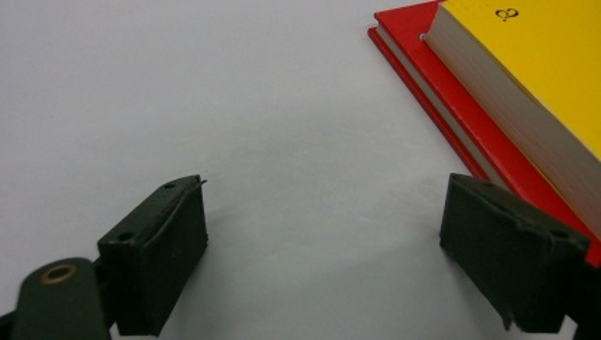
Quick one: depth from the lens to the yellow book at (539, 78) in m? 0.098m
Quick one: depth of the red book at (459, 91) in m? 0.119m
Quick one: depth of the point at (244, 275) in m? 0.095m
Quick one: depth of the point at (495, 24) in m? 0.112m
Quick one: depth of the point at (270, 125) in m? 0.125m
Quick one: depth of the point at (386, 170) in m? 0.114m
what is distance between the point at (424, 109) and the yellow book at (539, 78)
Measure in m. 0.040m
